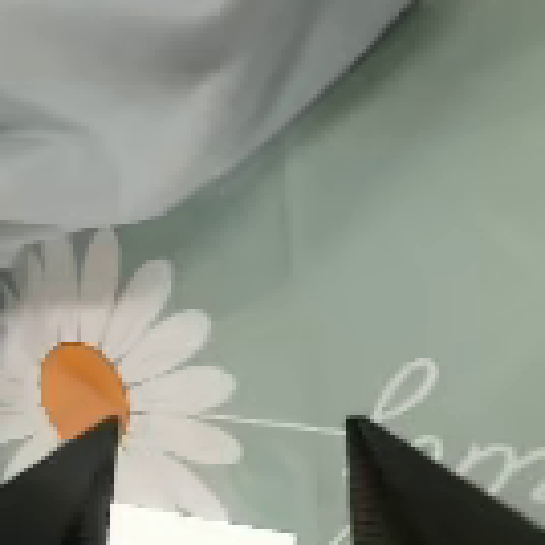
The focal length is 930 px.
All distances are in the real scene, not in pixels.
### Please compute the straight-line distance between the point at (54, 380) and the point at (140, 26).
Estimated: 12.9 centimetres.

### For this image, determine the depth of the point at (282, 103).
The point at (282, 103) sits about 25.2 centimetres away.

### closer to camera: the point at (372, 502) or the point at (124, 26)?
That's the point at (372, 502).

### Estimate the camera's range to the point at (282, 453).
Its depth is about 28.2 centimetres.

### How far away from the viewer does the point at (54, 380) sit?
It's about 32.2 centimetres away.

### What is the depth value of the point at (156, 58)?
26.3 centimetres from the camera.

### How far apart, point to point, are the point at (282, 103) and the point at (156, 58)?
Around 4.0 centimetres.

